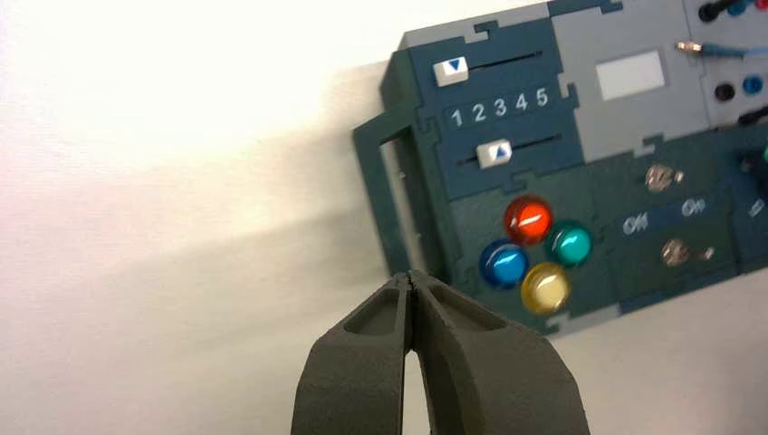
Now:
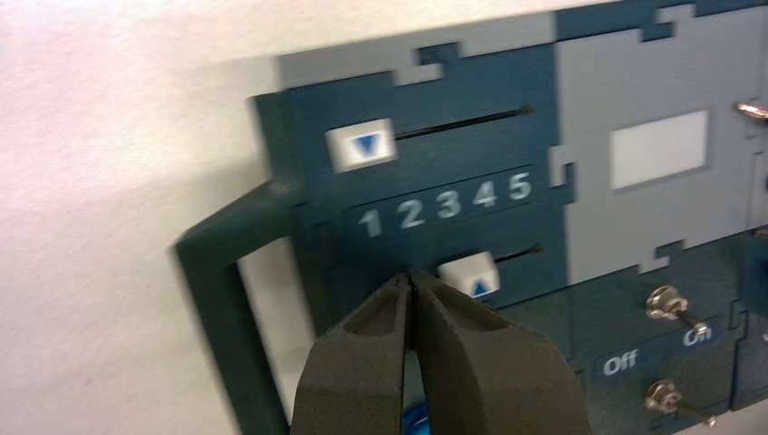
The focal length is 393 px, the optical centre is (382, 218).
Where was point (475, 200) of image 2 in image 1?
[516, 105]
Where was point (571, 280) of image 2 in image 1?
[586, 158]
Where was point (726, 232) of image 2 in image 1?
[694, 129]
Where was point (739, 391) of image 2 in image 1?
[742, 258]
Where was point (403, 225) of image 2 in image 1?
[476, 119]
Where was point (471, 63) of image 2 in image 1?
[505, 30]
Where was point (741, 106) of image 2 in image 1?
[680, 45]
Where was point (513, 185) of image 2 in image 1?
[538, 96]
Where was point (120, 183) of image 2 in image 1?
[292, 141]
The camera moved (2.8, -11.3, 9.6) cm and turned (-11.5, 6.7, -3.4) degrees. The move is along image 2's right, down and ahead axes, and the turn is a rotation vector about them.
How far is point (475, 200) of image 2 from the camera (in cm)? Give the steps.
Match in image 1: (516, 105)
Lens distortion: small
Without the rotation = (516, 105) rotated by (11.5, -6.7, 3.4) degrees = (484, 26)
Parallax in y = 26 − 200 = -174 px
Pixels from centre = 26 − 218 = -192 px
Depth = (focal length × move down − pixels from centre × move ahead) ÷ parallax = (393 × (-11.3) − (-192) × 9.6) ÷ (-174) = (-4440.9 − (-1843.2)) ÷ (-174) = -2597.7 ÷ (-174) = 14.9 cm
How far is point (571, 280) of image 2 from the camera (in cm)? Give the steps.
Match in image 1: (586, 158)
Lens distortion: small
Without the rotation = (586, 158) rotated by (11.5, -6.7, 3.4) degrees = (544, 90)
Parallax in y = 90 − 280 = -190 px
Pixels from centre = 90 − 218 = -128 px
Depth = (focal length × move down − pixels from centre × move ahead) ÷ parallax = (393 × (-11.3) − (-128) × 9.6) ÷ (-190) = (-4440.9 − (-1228.8)) ÷ (-190) = -3212.1 ÷ (-190) = 16.9 cm
